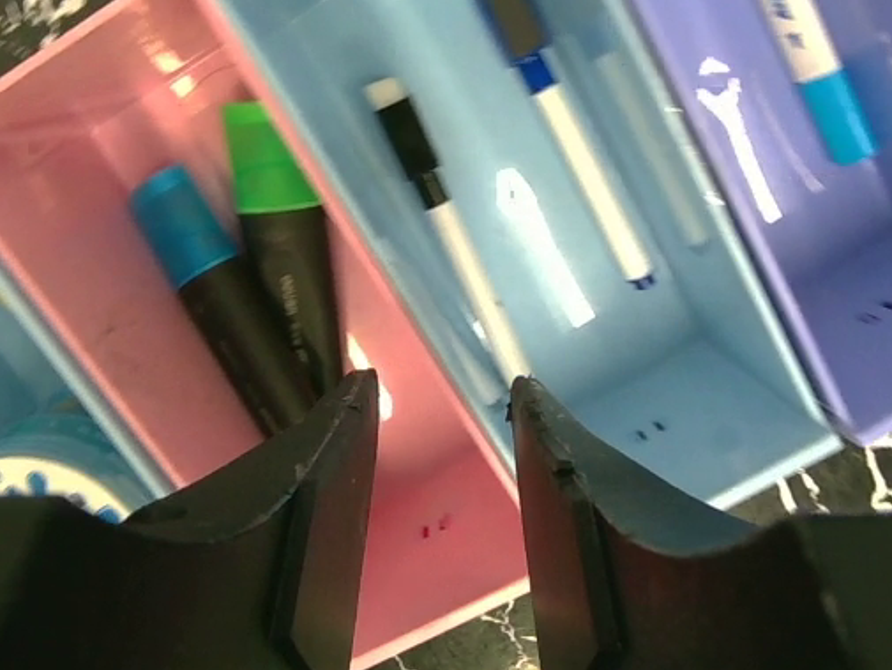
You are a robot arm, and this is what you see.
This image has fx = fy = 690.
> If you packed items into a bag while scanning the picture left to right, would the blue cap at pixel (838,119) go in after the tape roll at pixel (37,464)?
Yes
> Would the test x > width / 2 evaluate to true for the pink bin at pixel (46,158)?
No
> To swap the places of the tape roll at pixel (37,464) and the blue cap at pixel (838,119), which way in the image must the tape roll at pixel (37,464) move, right or left?
Right
> For someone standing behind the camera and looking the same way, is the pink bin at pixel (46,158) to their right or left?
Left
> Which side of the green-capped marker at pixel (279,228) would you tap to send it away from the middle of the picture, left or right?
Right
